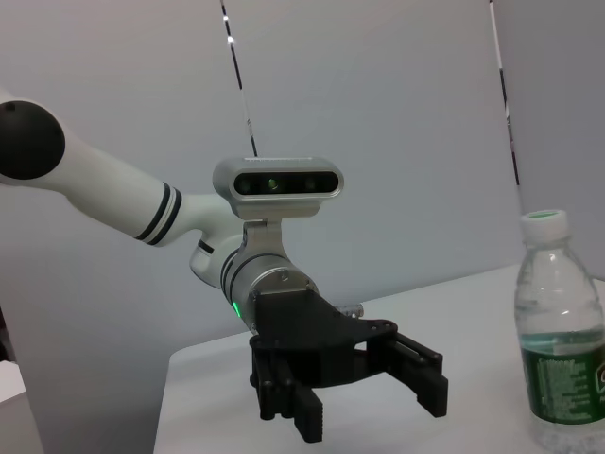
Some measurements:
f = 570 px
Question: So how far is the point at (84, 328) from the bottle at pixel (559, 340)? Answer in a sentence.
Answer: My estimate is 66.7 cm.

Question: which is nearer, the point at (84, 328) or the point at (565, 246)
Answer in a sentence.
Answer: It's the point at (565, 246).

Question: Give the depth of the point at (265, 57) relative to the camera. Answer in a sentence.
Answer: I'd estimate 82.1 cm.

